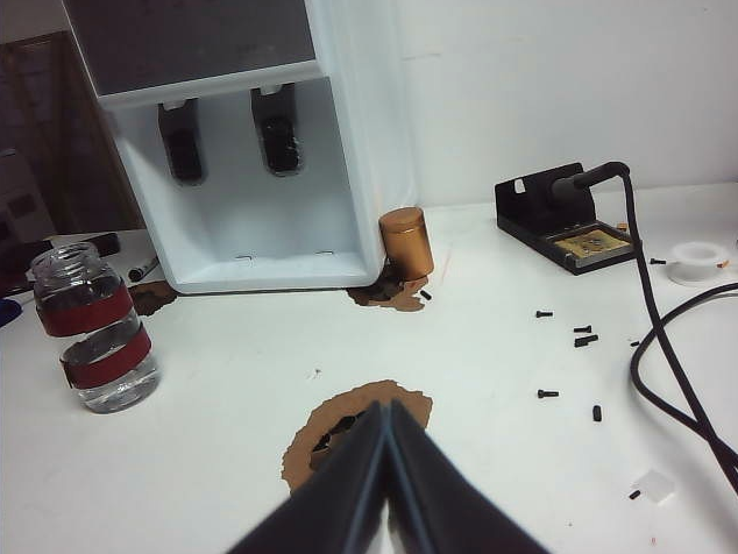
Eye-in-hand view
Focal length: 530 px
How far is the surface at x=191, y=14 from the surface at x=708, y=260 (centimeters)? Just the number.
49.0
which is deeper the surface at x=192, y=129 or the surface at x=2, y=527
surface at x=192, y=129
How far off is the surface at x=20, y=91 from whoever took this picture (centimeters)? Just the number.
200.5
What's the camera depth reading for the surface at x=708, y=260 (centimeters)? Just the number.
45.8
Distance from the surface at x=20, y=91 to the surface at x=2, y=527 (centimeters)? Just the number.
215.9
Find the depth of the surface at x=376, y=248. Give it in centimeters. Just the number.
54.3
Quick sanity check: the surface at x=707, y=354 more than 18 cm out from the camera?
yes
